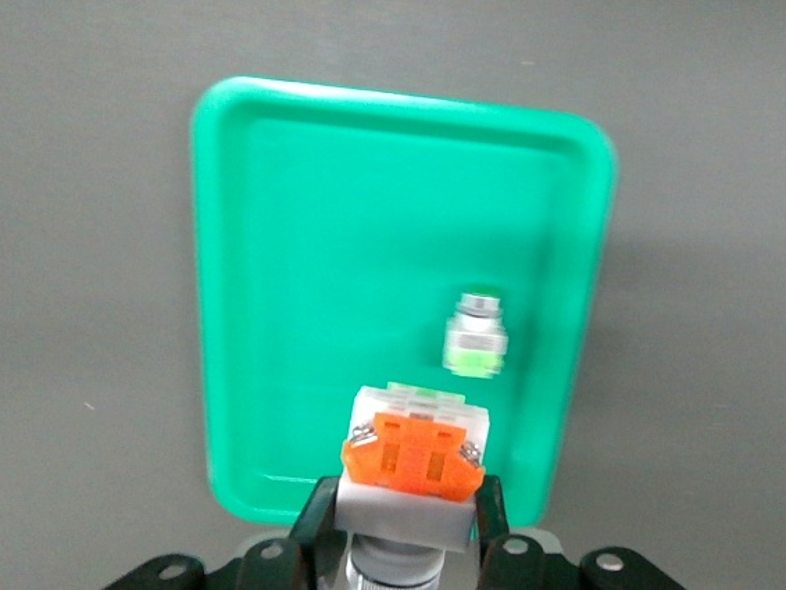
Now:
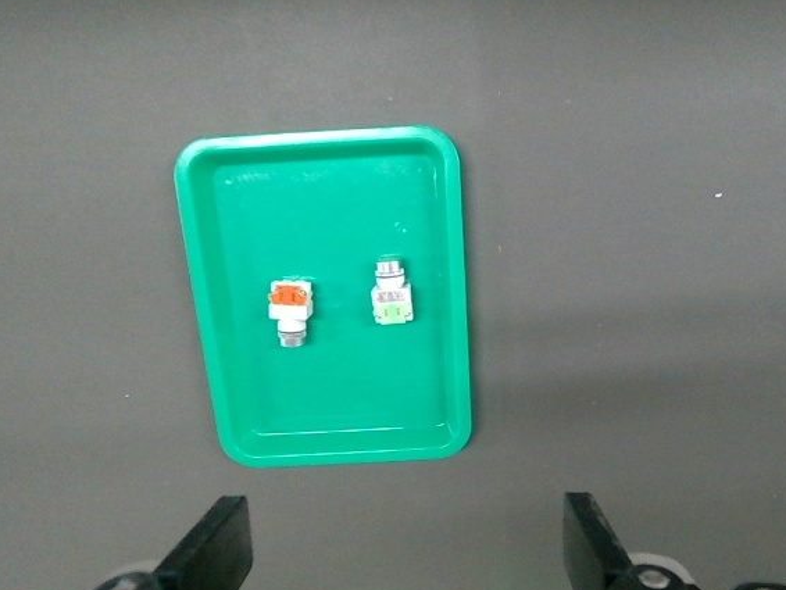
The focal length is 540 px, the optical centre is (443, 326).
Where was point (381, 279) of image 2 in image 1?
[466, 316]
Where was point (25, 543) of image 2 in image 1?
out of view
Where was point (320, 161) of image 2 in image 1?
[408, 136]
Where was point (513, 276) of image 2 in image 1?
[633, 332]
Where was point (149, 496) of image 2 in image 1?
[107, 527]
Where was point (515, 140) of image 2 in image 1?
[685, 155]
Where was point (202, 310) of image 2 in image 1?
[210, 319]
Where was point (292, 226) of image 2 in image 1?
[351, 221]
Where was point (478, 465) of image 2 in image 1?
hidden
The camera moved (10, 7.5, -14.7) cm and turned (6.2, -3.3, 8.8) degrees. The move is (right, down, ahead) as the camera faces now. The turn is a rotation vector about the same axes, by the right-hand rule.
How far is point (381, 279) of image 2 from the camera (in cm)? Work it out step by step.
Match in image 1: (466, 316)
Lens distortion: small
Corrected for the turn = (466, 316) rotated by (-6.2, 3.3, -8.8) degrees = (500, 369)
Shift in x = 500 - 381 = 119 px
Pixels from centre = 500 - 443 = 57 px
Depth = (focal length * move right - pixels from centre * move ahead) / shift = (540 * 10 - 57 * (-14.7)) / 119 = (5400 - (-837.9)) / 119 = 6237.9 / 119 = 52.4 cm
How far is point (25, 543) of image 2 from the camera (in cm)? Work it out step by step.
Match in image 1: out of view, so can't triangulate
Depth ~ 62.1 cm
